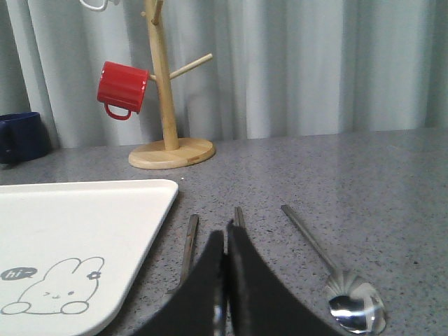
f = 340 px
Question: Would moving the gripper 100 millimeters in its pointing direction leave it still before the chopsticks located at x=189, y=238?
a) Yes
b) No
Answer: a) Yes

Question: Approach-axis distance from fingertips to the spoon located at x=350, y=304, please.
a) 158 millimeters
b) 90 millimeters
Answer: b) 90 millimeters

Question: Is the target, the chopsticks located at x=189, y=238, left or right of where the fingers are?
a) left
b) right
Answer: a) left

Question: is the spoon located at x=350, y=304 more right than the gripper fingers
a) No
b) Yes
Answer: b) Yes

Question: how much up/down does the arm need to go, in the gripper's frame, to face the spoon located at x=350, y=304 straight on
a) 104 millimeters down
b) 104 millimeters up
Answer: a) 104 millimeters down

